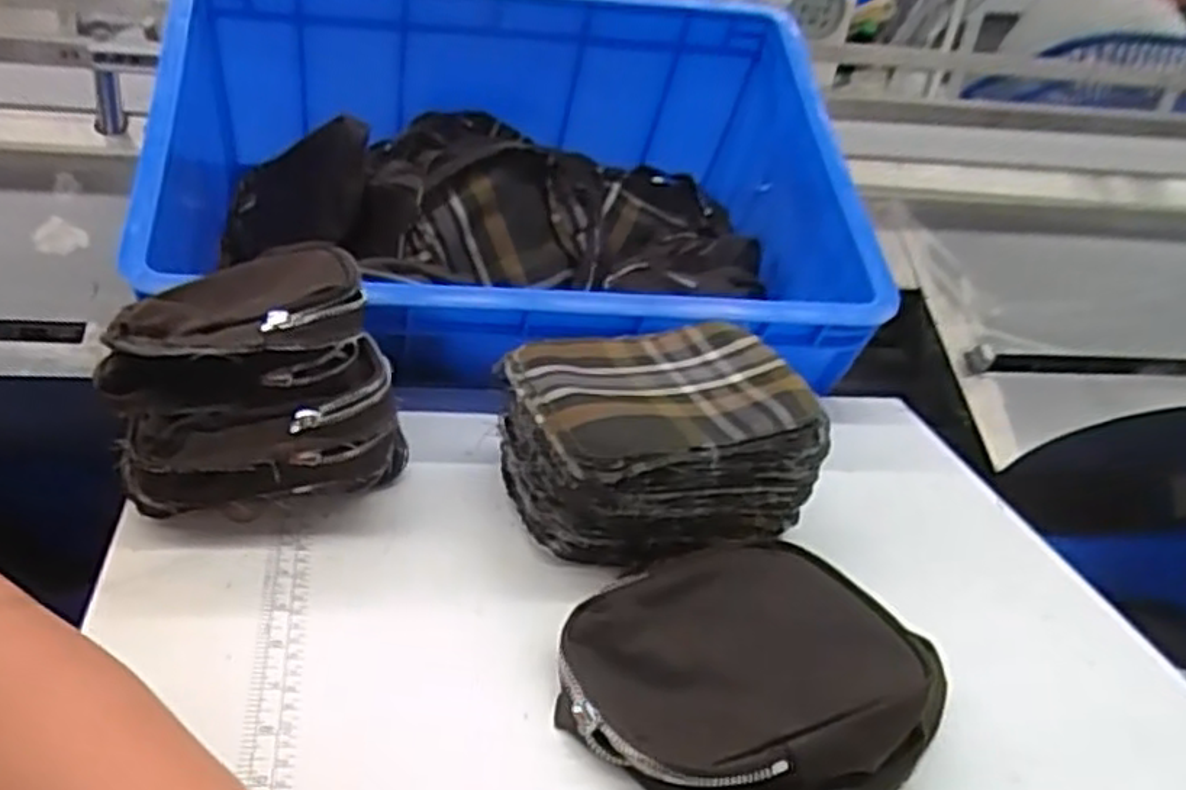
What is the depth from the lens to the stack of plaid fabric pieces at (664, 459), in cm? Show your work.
Edges: (500, 444), (831, 444)
Real size across the view: about 18.7 cm
Size in the image = 831 - 500 = 331 px
Focal length: about 910 px
Depth = focal length * real size / size in the image = 910 * 18.7 / 331 = 51.4 cm
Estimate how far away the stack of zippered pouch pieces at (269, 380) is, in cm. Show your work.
Edges: (116, 443), (391, 368)
Real size across the view: about 16.2 cm
Size in the image = sqrt((391 - 116)^2 + (443 - 368)^2) = 285 px
Depth = focal length * real size / size in the image = 910 * 16.2 / 285 = 51.7 cm
